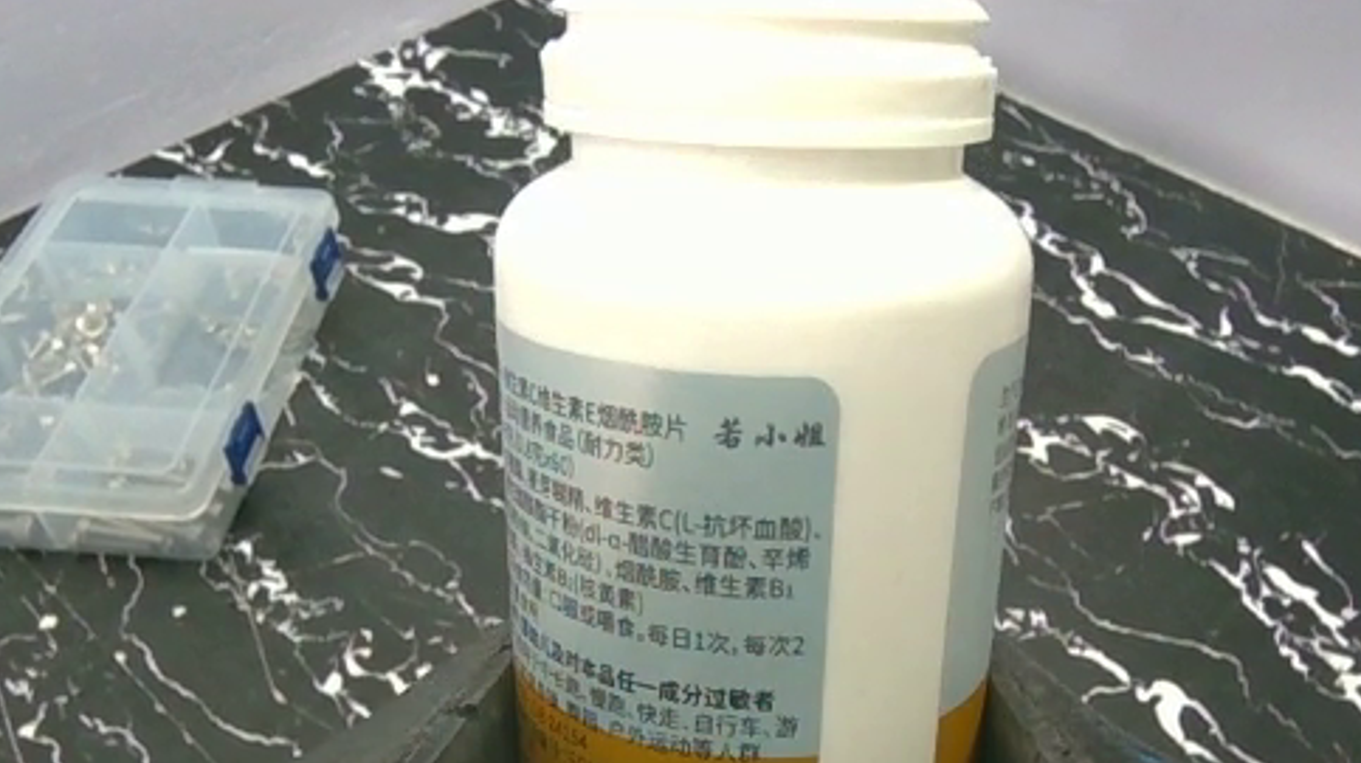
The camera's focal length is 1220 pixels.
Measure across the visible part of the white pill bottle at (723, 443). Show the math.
True span ≈ 4.4 cm
Endpoints: (504, 442), (1011, 445)
Apparent span = √((1011 − 504)² + (445 − 442)²) = 507 px
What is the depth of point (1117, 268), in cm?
65.1
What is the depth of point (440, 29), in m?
0.781
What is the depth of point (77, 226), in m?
0.564
